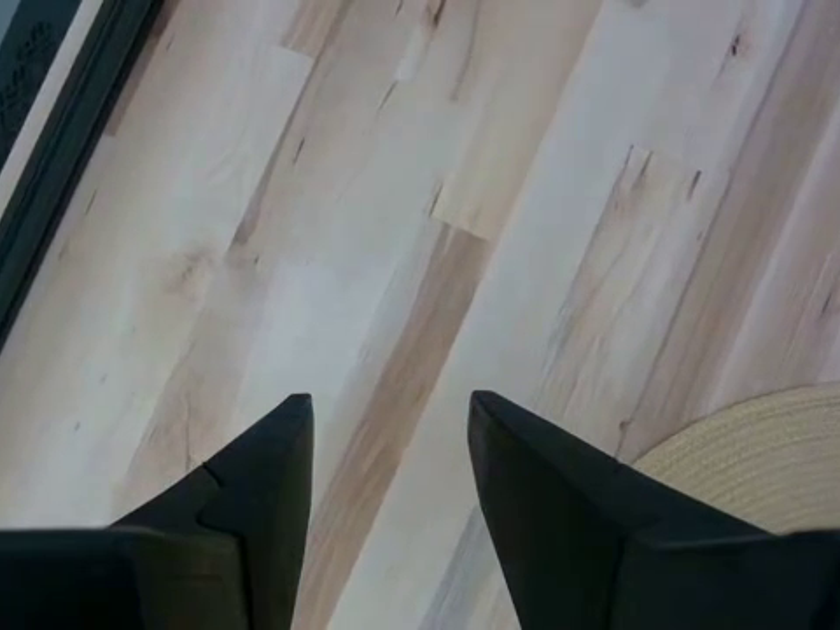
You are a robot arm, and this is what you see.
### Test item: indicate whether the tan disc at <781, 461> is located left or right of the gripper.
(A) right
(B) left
A

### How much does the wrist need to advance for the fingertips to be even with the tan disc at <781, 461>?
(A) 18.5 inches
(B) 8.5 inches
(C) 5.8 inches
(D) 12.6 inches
C

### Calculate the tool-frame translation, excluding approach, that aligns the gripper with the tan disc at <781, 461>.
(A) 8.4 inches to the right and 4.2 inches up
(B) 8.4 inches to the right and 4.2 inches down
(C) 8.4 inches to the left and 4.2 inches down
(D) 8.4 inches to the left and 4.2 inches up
B

